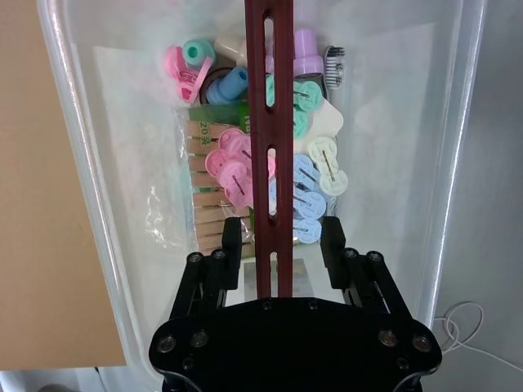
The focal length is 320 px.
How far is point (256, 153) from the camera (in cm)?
14.7
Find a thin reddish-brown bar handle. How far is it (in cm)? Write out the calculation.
Pixel: (271, 122)
Endpoints: (252, 149), (292, 148)
Size in pixels = sqrt((292 - 252)^2 + (149 - 148)^2) = 40 px
Physical size: about 1.9 cm
Distance = focal length * physical size / size in pixels = 320 * 1.9 / 40 = 15.2 cm
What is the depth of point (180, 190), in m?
0.298
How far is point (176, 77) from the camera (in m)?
0.266
